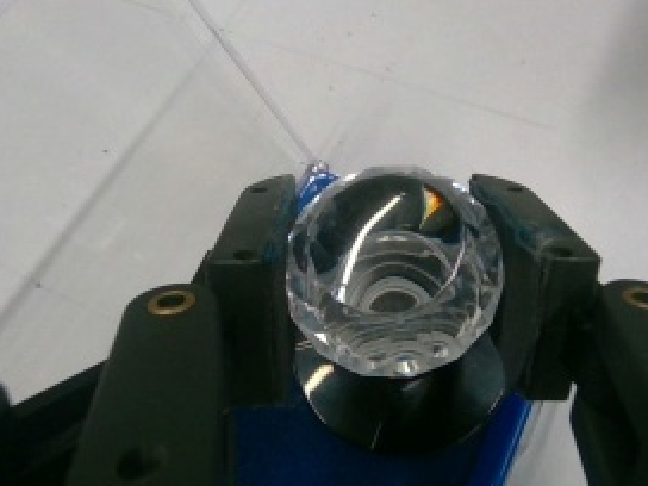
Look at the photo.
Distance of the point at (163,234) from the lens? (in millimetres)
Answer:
177
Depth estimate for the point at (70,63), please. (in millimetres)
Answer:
218
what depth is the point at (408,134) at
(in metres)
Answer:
0.180
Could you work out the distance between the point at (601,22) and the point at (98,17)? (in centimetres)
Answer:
20.4
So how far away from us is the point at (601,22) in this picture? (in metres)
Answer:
0.189
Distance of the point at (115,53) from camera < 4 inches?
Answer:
no
